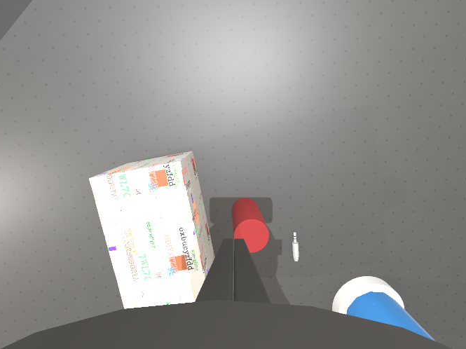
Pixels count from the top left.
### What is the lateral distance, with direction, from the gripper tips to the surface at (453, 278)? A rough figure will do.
30 centimetres to the right.

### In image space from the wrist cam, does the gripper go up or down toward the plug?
Down.

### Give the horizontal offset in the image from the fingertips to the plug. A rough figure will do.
8 centimetres to the right.

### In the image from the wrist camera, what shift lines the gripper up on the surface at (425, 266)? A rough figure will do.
26 centimetres to the right and 13 centimetres down.

